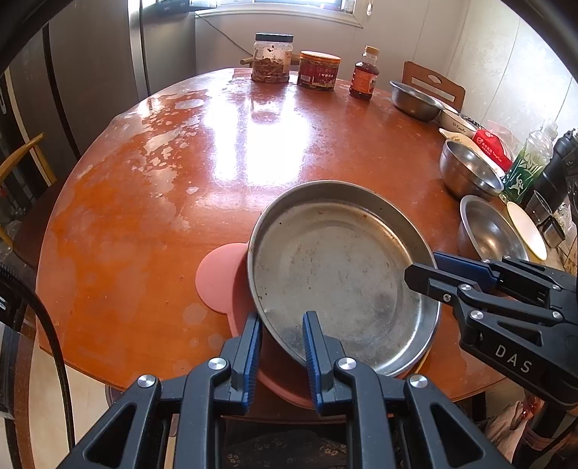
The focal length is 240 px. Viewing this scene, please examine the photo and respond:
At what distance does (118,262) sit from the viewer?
0.17 meters

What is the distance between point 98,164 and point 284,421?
38.3cm

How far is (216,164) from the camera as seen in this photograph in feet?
0.85

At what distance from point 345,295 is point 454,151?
32.4cm

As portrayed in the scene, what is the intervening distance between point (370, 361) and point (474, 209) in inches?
9.76

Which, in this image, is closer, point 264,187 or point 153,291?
point 153,291

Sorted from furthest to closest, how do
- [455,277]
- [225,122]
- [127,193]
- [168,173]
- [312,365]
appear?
[225,122] → [168,173] → [127,193] → [455,277] → [312,365]

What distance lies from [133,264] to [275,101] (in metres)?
0.40

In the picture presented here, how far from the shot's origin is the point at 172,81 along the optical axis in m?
0.85

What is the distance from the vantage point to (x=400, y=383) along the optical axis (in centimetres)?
6.6

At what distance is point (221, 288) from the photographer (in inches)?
5.12

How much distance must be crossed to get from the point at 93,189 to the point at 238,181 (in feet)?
0.64

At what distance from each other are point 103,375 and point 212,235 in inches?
5.92

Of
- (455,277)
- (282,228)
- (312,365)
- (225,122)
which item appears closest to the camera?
(312,365)

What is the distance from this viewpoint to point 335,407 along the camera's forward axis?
0.06 m

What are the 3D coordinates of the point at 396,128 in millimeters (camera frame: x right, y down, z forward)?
(221, -225, 420)

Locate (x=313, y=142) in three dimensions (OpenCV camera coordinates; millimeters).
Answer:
(36, -131, 318)

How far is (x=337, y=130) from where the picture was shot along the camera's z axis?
1.174 ft

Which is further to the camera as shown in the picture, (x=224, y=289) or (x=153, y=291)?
(x=153, y=291)

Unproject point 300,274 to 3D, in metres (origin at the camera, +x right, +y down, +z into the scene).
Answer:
(0.007, 0.026, 0.150)

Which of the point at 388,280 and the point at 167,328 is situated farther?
the point at 388,280

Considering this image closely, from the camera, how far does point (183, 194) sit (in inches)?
8.87

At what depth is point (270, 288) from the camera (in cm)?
13.8
